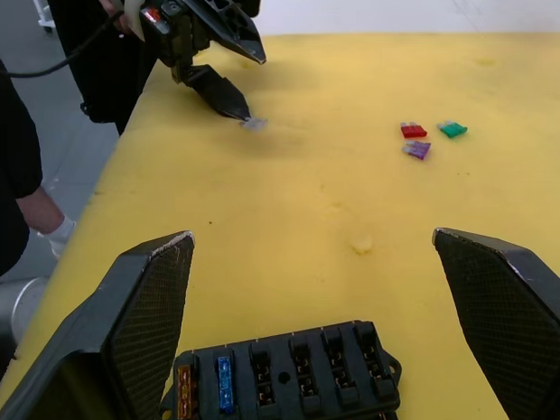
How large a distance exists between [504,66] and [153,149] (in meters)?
0.368

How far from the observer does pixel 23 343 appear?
18.7cm

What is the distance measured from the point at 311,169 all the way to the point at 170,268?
0.193 meters

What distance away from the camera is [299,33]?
0.425 metres

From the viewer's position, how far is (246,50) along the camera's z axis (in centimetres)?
26.4

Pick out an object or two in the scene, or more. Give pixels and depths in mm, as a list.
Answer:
- blue fuse (224, 386): 141 mm
- fuse box (283, 380): 149 mm
- orange fuse (184, 392): 142 mm

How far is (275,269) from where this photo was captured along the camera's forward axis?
21.0 centimetres

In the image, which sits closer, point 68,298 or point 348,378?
point 348,378

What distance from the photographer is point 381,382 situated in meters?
0.141

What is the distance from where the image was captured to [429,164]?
270mm

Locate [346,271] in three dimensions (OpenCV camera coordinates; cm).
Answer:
(3.9, 3.6, 20.8)

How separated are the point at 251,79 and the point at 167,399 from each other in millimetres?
293

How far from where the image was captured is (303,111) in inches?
12.44

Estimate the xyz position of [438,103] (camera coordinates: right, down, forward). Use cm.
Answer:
(14.7, -9.8, 32.4)

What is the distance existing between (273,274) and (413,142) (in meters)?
0.165

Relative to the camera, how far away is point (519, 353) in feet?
0.223

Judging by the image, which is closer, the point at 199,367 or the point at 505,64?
the point at 199,367

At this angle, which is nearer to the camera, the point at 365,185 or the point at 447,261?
the point at 447,261
